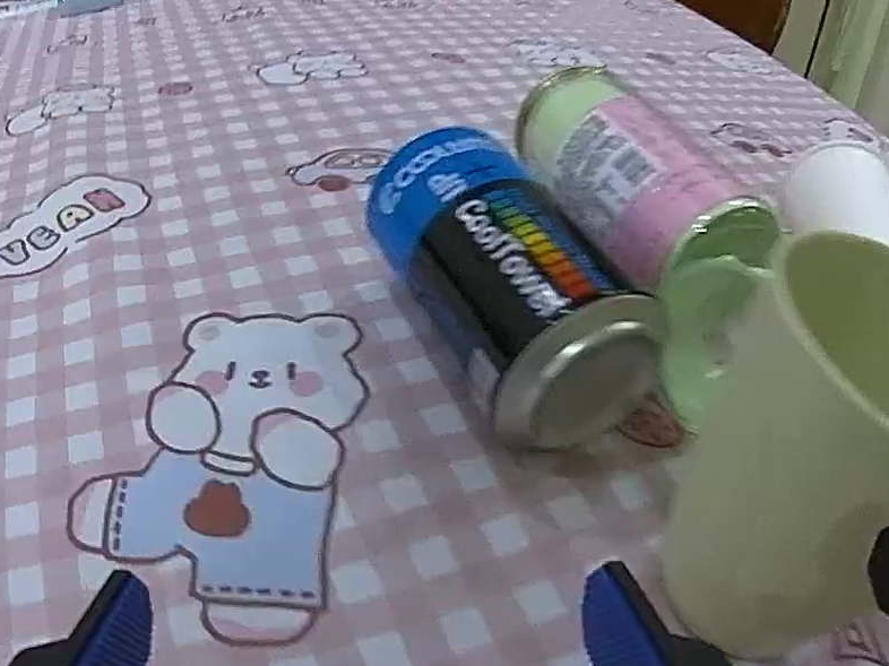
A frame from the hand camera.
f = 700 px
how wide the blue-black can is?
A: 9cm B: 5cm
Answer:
B: 5cm
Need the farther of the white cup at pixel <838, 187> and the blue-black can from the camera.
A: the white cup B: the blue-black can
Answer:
A: the white cup
